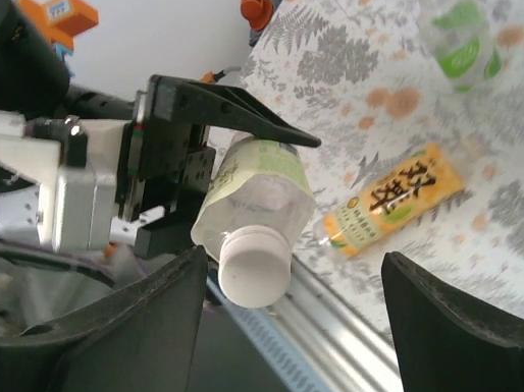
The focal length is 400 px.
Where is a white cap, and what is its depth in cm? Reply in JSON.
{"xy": [257, 254], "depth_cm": 16.1}
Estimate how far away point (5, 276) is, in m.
1.106
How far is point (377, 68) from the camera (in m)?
0.576
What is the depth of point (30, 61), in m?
0.223
